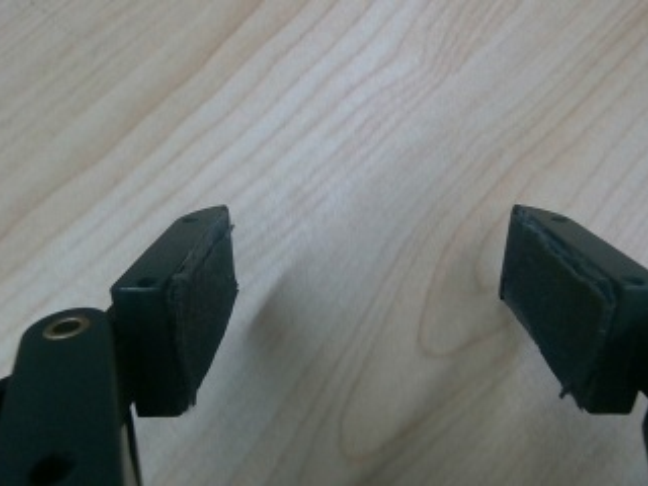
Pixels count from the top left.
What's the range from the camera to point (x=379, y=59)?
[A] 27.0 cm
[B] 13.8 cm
[B]
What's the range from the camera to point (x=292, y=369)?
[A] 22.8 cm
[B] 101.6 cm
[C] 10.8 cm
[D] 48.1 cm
[C]
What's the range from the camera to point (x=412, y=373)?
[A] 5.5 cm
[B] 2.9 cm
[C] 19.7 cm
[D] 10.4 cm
[D]
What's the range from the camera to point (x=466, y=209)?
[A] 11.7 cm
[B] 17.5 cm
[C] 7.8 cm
[A]
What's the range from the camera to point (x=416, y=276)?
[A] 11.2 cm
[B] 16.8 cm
[A]
